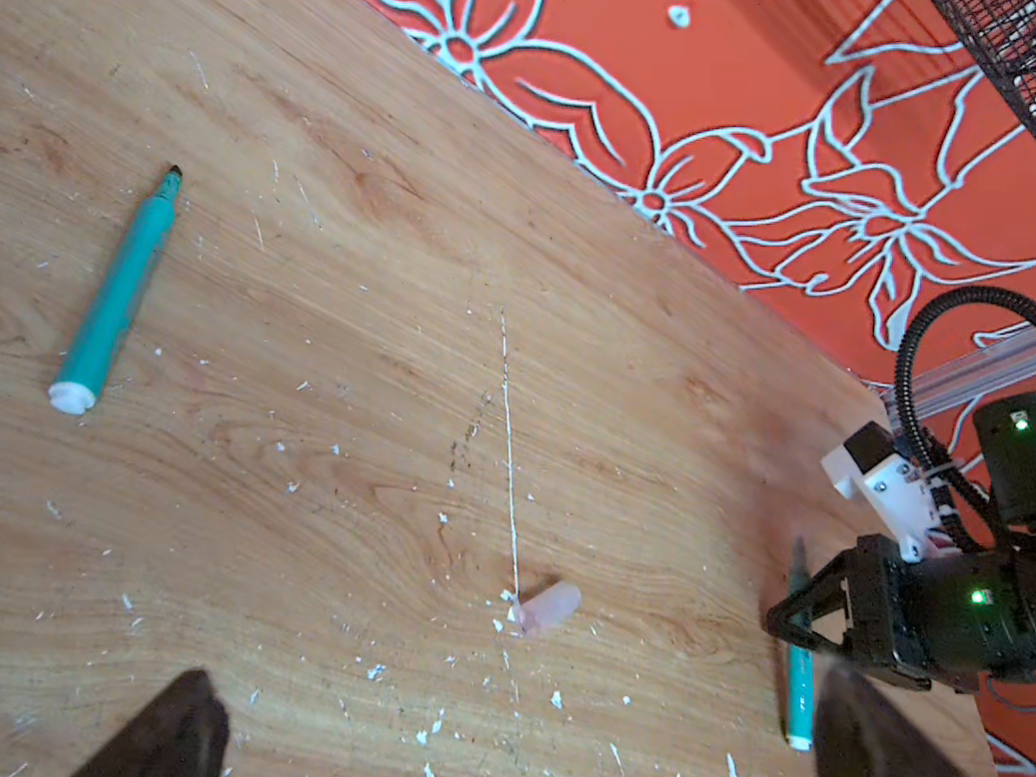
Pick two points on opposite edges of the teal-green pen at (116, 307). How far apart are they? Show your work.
Actual size ≈ 11.6 cm
Endpoints: (65, 411), (181, 178)
Size in pixels = sqrt((181 - 65)^2 + (411 - 178)^2) = 260 px
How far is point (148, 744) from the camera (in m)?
0.08
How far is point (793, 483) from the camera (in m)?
0.58
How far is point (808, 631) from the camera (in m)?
0.44
